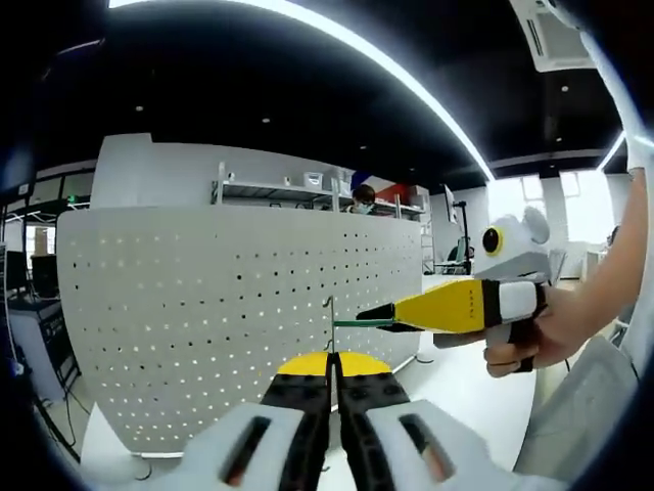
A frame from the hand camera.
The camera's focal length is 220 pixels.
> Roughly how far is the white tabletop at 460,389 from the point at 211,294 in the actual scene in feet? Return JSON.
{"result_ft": 1.6}
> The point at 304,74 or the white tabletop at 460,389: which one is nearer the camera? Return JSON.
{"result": "white tabletop at 460,389"}
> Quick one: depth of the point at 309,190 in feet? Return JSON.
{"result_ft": 8.6}
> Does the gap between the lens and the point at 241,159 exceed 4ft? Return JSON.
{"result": true}
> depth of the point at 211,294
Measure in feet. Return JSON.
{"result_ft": 0.8}
